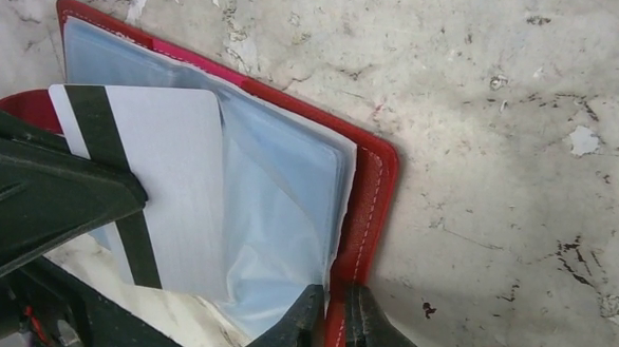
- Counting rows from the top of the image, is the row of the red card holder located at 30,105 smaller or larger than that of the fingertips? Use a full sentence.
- The row number is smaller for the red card holder located at 30,105.
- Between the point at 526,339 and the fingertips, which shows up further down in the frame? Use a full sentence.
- In the frame, the point at 526,339 appears further down.
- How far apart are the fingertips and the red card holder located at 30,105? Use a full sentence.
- From the fingertips, the distance to the red card holder located at 30,105 comes to 16.6 centimeters.
